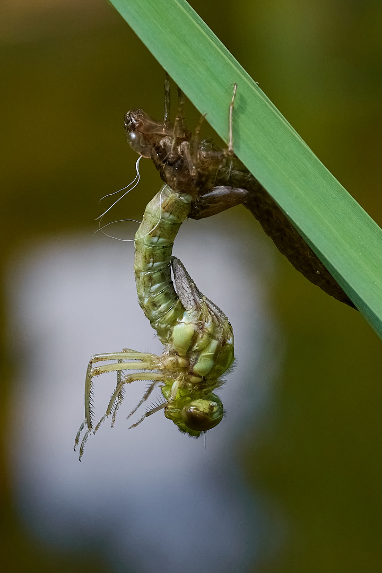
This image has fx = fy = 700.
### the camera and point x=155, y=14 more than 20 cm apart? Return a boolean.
false

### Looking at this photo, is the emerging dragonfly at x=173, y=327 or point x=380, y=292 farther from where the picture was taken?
It's the emerging dragonfly at x=173, y=327.

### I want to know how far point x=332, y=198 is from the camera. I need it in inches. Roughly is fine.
Close to 3 in.

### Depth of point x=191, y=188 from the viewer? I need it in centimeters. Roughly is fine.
Maybe 10 cm.

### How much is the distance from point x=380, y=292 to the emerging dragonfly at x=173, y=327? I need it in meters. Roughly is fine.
0.04 m

